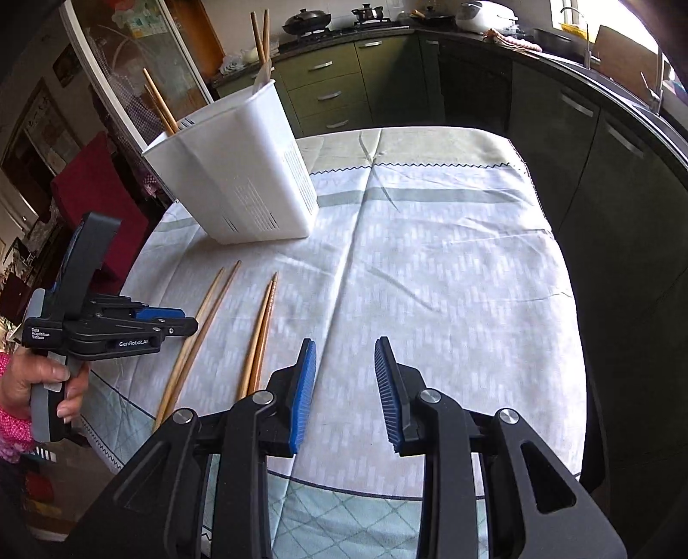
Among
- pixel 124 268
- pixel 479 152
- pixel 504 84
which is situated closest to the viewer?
pixel 479 152

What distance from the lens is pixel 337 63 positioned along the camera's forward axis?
116.3 centimetres

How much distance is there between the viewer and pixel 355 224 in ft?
0.883

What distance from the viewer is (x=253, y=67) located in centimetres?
109.7

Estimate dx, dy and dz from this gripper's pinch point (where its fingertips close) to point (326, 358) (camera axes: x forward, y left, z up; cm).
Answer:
(7.3, 1.3, -2.2)

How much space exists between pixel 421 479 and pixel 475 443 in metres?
0.110

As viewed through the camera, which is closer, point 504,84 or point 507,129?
point 504,84

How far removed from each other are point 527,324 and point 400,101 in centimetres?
176.5

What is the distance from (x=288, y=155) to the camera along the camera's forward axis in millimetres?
210

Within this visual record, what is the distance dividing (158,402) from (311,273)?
22.0cm

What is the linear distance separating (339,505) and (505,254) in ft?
0.814

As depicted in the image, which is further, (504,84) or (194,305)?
(504,84)

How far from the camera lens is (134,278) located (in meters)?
0.339

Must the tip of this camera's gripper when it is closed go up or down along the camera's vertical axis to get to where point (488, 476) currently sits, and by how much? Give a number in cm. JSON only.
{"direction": "down", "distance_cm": 2.2}

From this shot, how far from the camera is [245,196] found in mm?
227

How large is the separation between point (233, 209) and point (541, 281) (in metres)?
0.301

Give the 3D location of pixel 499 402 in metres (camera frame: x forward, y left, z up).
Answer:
(0.150, -0.112, -0.084)

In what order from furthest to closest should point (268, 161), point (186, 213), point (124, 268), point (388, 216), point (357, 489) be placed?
point (124, 268) > point (186, 213) > point (388, 216) > point (268, 161) > point (357, 489)

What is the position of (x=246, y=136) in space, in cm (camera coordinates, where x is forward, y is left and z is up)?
(16.9, 7.2, 11.1)

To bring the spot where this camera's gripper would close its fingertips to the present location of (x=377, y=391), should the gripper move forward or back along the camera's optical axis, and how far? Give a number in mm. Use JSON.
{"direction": "forward", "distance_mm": 50}

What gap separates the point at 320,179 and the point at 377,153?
0.089 m

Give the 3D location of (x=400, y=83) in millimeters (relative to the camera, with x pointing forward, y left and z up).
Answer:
(1295, -372, 1271)

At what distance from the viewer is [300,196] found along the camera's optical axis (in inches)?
9.41

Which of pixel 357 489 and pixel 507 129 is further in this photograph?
pixel 507 129

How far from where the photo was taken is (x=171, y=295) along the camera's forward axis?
0.953ft

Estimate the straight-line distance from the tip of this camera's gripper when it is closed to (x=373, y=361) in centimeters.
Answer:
7.0

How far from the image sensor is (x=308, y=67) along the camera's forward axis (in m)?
1.165
